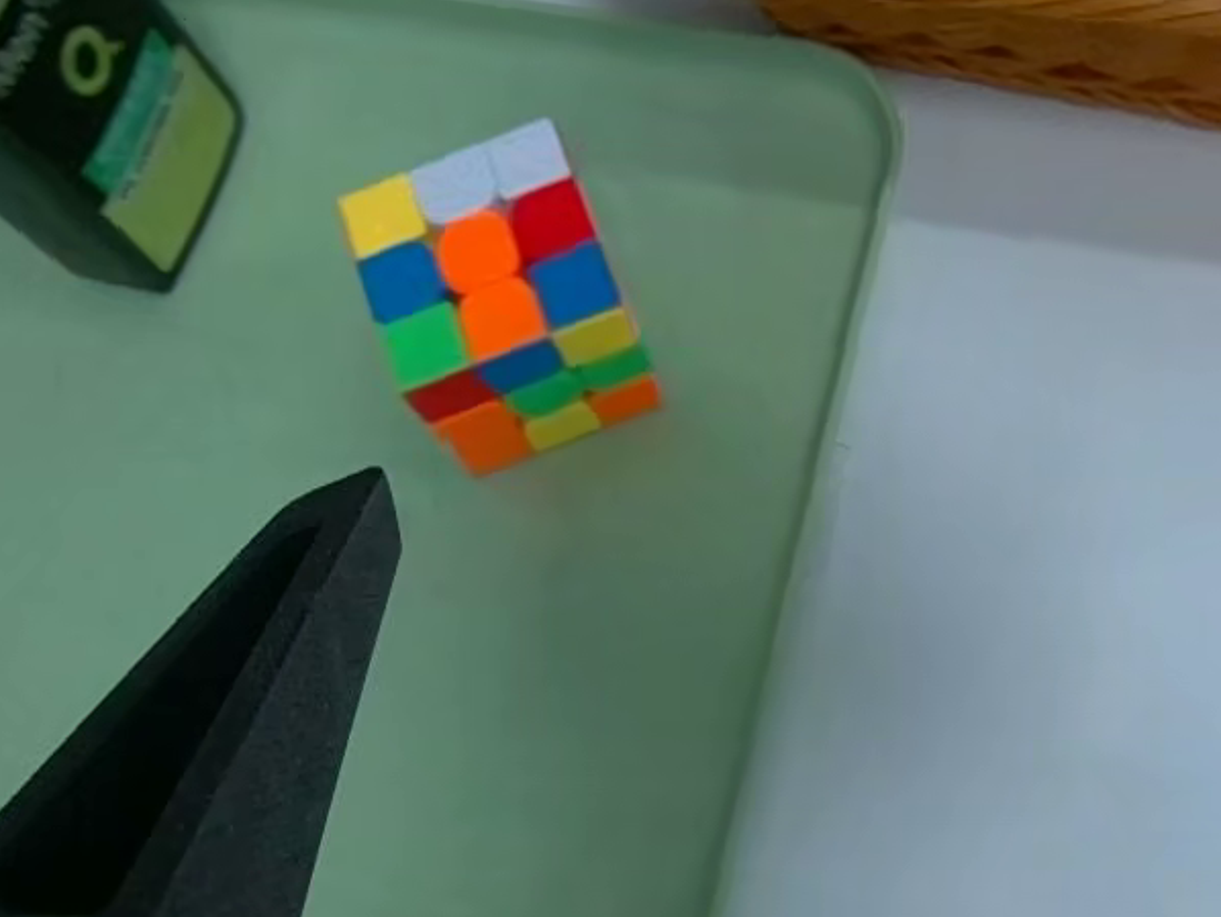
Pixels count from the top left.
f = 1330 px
Input: Which way should the tray at (86, 429) slide to reach the nearer side edge of the photo, left or right?
Output: Left.
Input: Sorting the image centre and the tray at (86, 429) by x ascending, which comes first, the object or the centre?
Output: The object.
